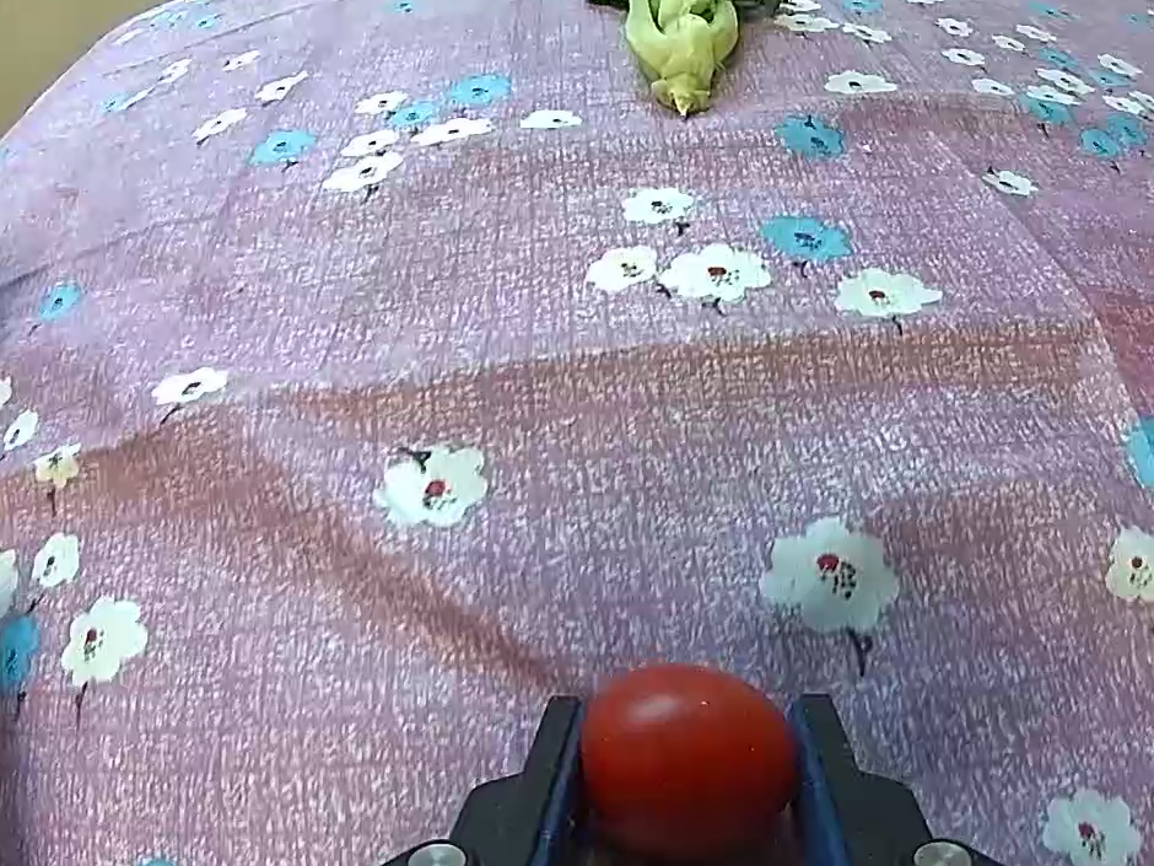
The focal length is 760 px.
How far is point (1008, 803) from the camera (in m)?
0.108
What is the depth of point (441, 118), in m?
0.212
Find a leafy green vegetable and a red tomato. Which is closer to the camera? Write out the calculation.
Leafy green vegetable: at (683, 15), depth ≈ 20.8 cm
Red tomato: at (689, 758), depth ≈ 8.9 cm
Comparison: 8.9 < 20.8
Closer: red tomato
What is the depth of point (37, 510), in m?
0.136
